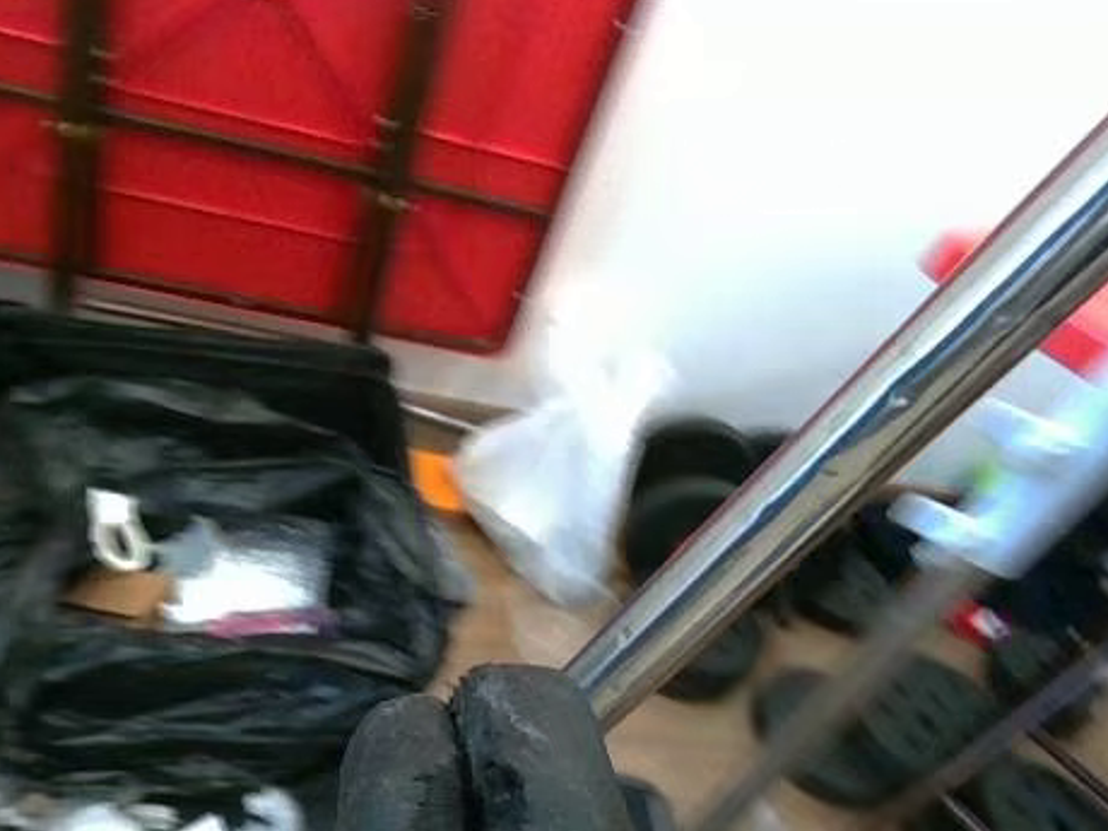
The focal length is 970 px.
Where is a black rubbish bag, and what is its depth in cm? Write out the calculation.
Pixel: (237, 429)
Opposite edges: (156, 787), (210, 333)
Apparent size = √((210 − 156)² + (787 − 333)²) = 457 px
Real size ≈ 44.6 cm
Depth = focal length × real size ÷ apparent size = 970 × 44.6 ÷ 457 = 94.7 cm
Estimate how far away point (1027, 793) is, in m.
1.139
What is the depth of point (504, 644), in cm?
118.1
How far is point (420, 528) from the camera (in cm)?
95.7
